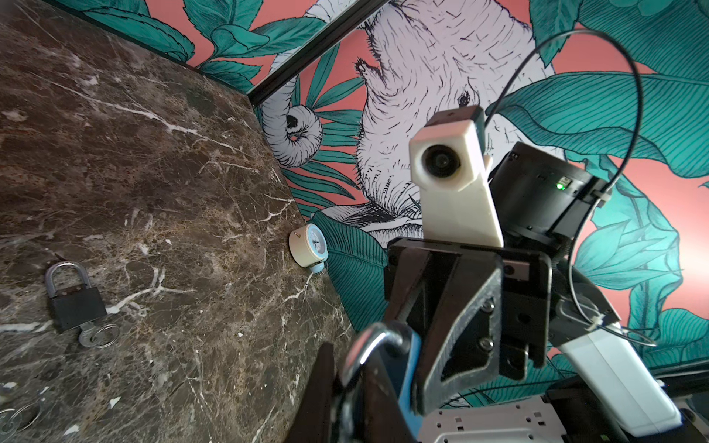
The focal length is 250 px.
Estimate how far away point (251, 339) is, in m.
0.378
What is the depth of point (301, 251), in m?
0.546
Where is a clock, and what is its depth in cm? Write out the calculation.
Pixel: (309, 248)
Endpoints: (293, 257), (326, 242)
Span in the image = sqrt((326 - 293)**2 + (257 - 242)**2) = 36 px
Real span ~ 8.3 cm
Distance from the camera = focal length * real span / span in the image = 250 * 8.3 / 36 = 57.6 cm
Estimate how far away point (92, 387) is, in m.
0.220
